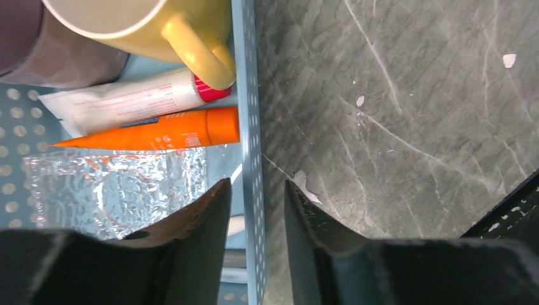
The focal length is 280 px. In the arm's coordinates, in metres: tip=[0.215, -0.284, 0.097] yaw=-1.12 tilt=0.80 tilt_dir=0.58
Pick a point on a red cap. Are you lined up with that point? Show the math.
Red cap: at (210, 96)
Where the gripper would land, going straight down: (275, 164)
Offset right in the picture ≈ -0.046 m
Offset up in the picture ≈ 0.054 m
Picture right, in the arm's axes = (cos(yaw), sin(yaw)) = (cos(-1.12), sin(-1.12)) = (0.436, -0.900)
Picture up, in the arm's axes = (-sin(yaw), cos(yaw)) = (0.900, 0.436)
Move = offset right · picture right + offset up · picture up = -0.046 · (0.436, -0.900) + 0.054 · (0.900, 0.436) = (0.029, 0.065) m
New position = tip + move = (0.215, -0.284) + (0.029, 0.065) = (0.244, -0.219) m
Length of the move = √(0.029² + 0.065²) = 0.071 m
Lined up (within 0.02 m)? 0.071 ≥ 0.02, so no
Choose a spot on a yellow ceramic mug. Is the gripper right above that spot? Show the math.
Yellow ceramic mug: at (175, 31)
Where the gripper would land, going straight down: (275, 164)
Offset right in the picture ≈ -0.038 m
Offset up in the picture ≈ 0.078 m
Picture right, in the arm's axes = (cos(yaw), sin(yaw)) = (cos(-1.12), sin(-1.12)) = (0.436, -0.900)
Picture up, in the arm's axes = (-sin(yaw), cos(yaw)) = (0.900, 0.436)
Move = offset right · picture right + offset up · picture up = -0.038 · (0.436, -0.900) + 0.078 · (0.900, 0.436) = (0.054, 0.068) m
New position = tip + move = (0.215, -0.284) + (0.054, 0.068) = (0.269, -0.216) m
Length of the move = √(0.054² + 0.068²) = 0.087 m
Lined up (within 0.02 m)? 0.087 ≥ 0.02, so no
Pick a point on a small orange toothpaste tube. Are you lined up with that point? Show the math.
Small orange toothpaste tube: at (199, 128)
Where the gripper would land, going straight down: (275, 164)
Offset right in the picture ≈ -0.054 m
Offset up in the picture ≈ 0.031 m
Picture right, in the arm's axes = (cos(yaw), sin(yaw)) = (cos(-1.12), sin(-1.12)) = (0.436, -0.900)
Picture up, in the arm's axes = (-sin(yaw), cos(yaw)) = (0.900, 0.436)
Move = offset right · picture right + offset up · picture up = -0.054 · (0.436, -0.900) + 0.031 · (0.900, 0.436) = (0.004, 0.062) m
New position = tip + move = (0.215, -0.284) + (0.004, 0.062) = (0.219, -0.222) m
Length of the move = √(0.004² + 0.062²) = 0.062 m
Lined up (within 0.02 m)? 0.062 ≥ 0.02, so no
